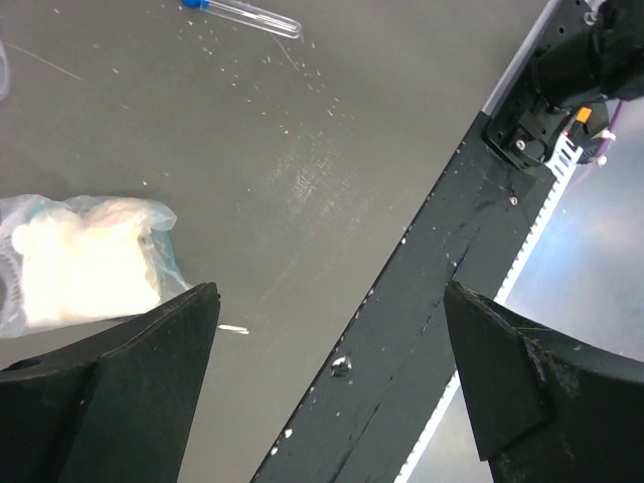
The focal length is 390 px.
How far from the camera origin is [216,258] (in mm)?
293

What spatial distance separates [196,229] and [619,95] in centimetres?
34.7

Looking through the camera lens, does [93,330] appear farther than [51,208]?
Yes

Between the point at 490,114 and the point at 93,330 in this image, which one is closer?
the point at 93,330

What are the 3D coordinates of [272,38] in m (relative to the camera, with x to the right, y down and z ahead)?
(-0.043, -0.159, 0.305)

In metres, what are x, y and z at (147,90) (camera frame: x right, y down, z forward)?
(-0.127, -0.107, 0.275)

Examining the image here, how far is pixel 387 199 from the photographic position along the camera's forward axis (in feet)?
1.121

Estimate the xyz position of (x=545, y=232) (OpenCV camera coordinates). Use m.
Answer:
(0.225, -0.010, 0.402)

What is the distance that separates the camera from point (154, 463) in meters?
0.098

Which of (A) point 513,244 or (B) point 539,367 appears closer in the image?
(B) point 539,367

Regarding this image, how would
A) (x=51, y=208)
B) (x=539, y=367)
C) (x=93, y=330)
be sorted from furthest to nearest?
(x=93, y=330) > (x=51, y=208) > (x=539, y=367)

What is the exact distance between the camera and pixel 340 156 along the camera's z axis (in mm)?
326

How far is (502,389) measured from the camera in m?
0.098

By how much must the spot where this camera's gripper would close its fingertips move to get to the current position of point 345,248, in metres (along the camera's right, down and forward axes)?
(0.014, -0.014, 0.179)

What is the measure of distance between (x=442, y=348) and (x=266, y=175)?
219 millimetres

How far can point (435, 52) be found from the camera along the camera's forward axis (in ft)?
1.171

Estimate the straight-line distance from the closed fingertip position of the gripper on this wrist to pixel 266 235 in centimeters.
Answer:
16.5

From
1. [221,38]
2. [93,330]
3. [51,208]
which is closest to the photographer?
[51,208]

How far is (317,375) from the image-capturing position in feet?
1.056

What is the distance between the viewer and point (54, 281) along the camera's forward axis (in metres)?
0.236

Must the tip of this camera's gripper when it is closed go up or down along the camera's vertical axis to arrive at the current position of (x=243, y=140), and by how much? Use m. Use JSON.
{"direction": "up", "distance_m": 0.096}

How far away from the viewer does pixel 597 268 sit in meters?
0.428

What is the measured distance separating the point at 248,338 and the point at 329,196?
12.9 centimetres

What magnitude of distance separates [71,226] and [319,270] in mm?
174

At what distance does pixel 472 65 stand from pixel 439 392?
1.010ft

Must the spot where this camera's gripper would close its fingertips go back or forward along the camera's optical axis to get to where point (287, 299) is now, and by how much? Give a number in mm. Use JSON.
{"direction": "forward", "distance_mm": 163}

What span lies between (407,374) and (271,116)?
24.7 cm
